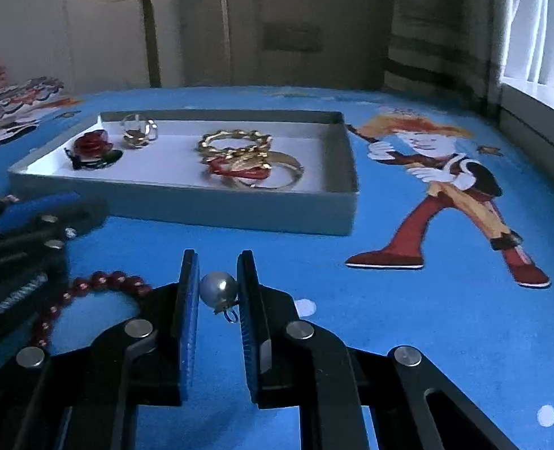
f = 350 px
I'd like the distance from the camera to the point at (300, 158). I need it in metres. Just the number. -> 0.330
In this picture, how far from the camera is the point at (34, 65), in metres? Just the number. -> 1.007
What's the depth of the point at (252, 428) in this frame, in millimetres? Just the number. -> 127
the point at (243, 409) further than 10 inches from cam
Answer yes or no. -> No.
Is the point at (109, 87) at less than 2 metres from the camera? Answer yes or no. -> Yes.
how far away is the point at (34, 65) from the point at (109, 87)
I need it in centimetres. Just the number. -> 37.3
